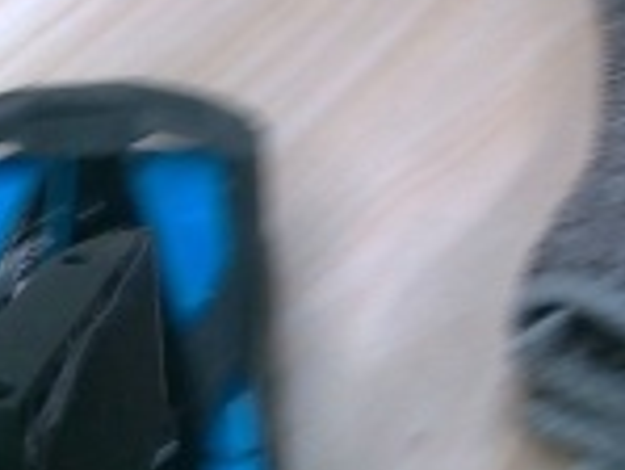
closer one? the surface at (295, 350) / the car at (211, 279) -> the car at (211, 279)
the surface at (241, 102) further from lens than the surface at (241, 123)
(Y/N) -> Y
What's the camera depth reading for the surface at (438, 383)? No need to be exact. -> around 0.17 meters
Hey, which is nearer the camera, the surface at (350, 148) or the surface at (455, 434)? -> the surface at (455, 434)
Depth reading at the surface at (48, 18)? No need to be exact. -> around 0.21 meters
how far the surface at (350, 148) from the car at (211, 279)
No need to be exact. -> around 0.06 meters
